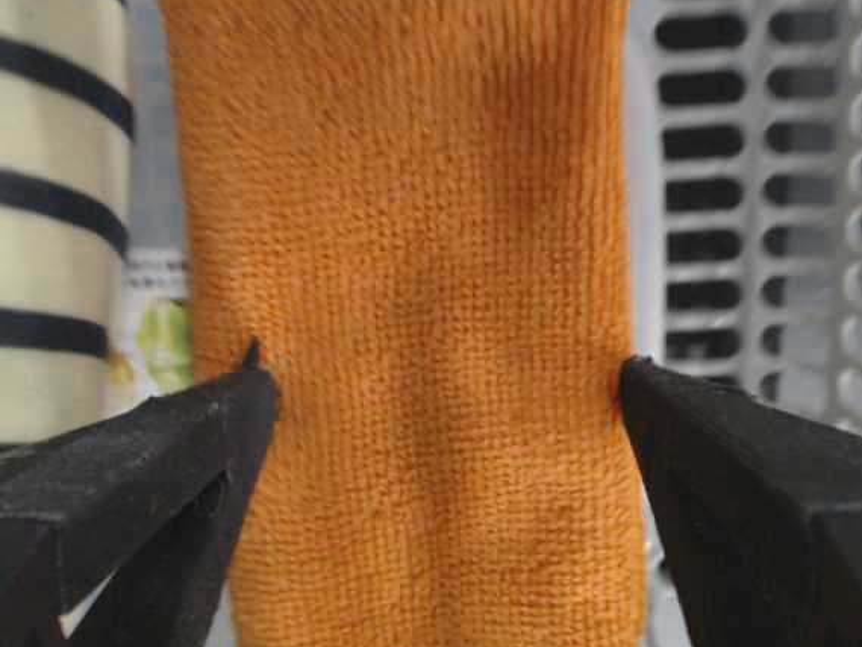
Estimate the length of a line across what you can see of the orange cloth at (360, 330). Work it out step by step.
Real span ≈ 7.4 cm
Edges: (194, 335), (628, 322)
Span in the image = √((628 − 194)² + (335 − 322)²) = 434 px
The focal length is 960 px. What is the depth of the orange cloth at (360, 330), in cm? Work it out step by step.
Depth = focal length × real span / span in the image = 960 × 7.4 / 434 = 16.4 cm
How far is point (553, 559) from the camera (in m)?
0.167
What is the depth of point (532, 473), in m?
0.166
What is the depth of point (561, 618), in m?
0.168
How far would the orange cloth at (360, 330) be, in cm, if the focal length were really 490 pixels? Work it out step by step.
Depth = focal length × real span / span in the image = 490 × 7.4 / 434 = 8.4 cm
